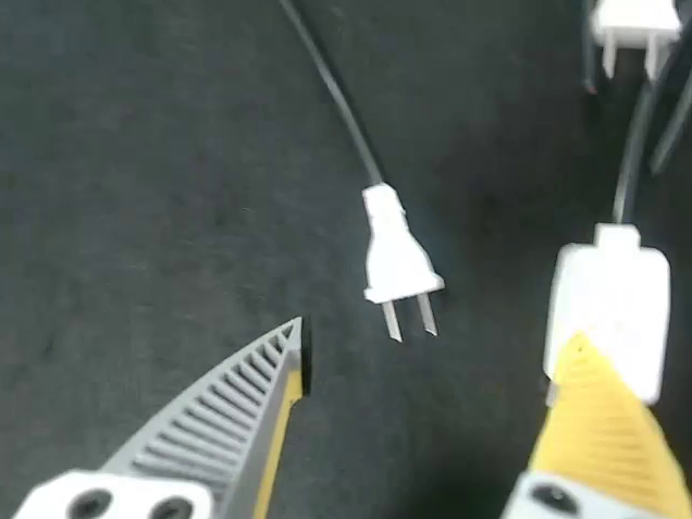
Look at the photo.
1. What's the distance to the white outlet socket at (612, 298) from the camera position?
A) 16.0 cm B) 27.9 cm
A
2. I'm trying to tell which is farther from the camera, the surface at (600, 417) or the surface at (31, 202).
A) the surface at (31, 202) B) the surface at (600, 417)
A
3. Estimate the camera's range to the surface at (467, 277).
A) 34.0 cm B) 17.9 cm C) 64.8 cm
B
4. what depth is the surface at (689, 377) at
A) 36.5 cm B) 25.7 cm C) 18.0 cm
C
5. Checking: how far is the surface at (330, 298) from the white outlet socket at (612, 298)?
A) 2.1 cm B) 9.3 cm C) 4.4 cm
B
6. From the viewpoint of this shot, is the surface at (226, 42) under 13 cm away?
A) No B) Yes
A
